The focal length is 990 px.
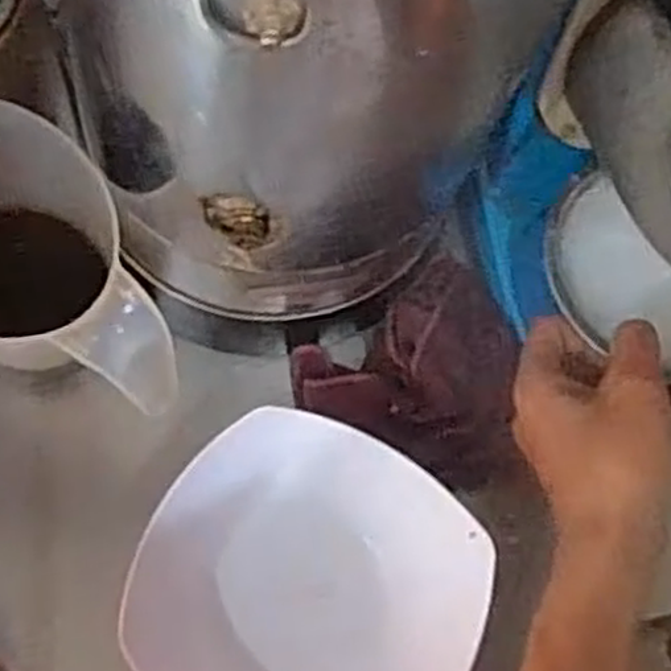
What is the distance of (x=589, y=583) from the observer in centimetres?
45.4

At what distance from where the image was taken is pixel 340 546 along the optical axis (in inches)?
22.24

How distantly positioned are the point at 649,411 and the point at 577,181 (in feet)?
0.484

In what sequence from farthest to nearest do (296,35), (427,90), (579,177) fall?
(579,177) → (427,90) → (296,35)

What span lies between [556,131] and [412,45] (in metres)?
0.190

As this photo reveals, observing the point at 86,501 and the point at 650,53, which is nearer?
the point at 650,53

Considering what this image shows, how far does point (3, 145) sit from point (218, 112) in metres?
0.226

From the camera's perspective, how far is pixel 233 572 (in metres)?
0.547

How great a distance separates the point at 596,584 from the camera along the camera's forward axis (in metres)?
0.453

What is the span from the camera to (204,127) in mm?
395

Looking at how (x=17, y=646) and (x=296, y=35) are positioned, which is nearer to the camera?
(x=296, y=35)

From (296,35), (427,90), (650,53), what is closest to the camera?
(296,35)

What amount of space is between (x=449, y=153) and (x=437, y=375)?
0.546ft

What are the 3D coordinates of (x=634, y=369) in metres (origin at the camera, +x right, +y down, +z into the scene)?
(0.143, 0.016, 0.496)

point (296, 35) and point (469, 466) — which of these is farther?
point (469, 466)

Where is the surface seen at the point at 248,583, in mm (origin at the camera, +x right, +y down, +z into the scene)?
(-49, 137, 551)

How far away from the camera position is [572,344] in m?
0.529

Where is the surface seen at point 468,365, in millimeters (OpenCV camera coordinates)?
(76, 17, 587)

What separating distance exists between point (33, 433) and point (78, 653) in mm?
126

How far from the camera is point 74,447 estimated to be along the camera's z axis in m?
0.574

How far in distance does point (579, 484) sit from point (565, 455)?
17mm

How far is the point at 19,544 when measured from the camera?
56.2cm

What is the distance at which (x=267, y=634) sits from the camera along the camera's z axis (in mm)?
555
